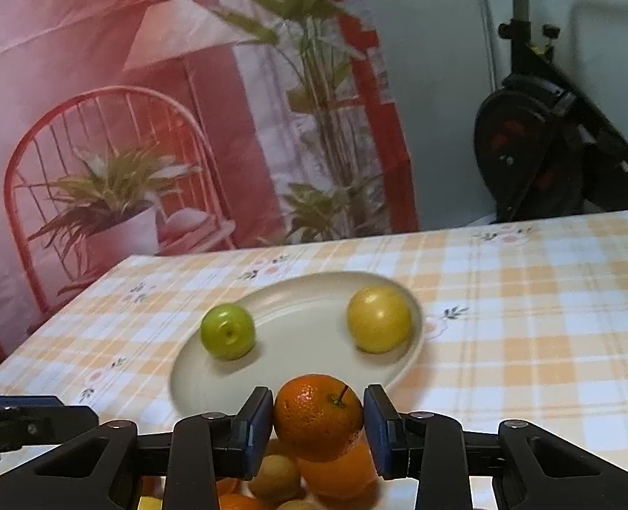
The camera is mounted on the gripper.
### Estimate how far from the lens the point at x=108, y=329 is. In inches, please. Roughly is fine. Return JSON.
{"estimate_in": 19}

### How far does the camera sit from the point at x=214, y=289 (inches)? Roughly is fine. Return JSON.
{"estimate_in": 20}

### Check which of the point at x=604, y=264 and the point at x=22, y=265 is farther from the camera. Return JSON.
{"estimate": "point at x=22, y=265"}

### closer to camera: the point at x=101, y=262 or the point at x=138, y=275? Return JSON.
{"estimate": "point at x=138, y=275"}

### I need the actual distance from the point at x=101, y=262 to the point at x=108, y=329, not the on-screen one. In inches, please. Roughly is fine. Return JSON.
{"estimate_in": 12}

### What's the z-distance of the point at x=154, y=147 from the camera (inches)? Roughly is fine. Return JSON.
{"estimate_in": 30}

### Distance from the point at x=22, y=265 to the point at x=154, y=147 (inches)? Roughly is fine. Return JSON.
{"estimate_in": 13}

